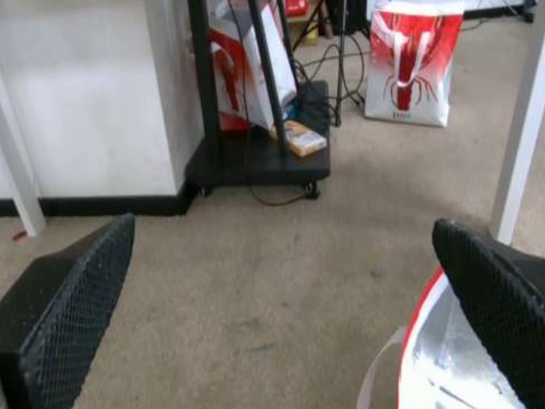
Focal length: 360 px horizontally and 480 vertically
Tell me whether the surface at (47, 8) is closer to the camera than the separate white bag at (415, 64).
Yes
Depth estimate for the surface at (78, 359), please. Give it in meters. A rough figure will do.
It's roughly 0.08 m from the lens.
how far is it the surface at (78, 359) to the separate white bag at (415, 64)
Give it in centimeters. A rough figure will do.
Somewhere around 133 cm.
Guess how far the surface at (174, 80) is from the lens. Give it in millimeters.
Close to 965 mm.
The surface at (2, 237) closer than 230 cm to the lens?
Yes
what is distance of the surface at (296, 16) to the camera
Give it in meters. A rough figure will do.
It's 2.35 m away.
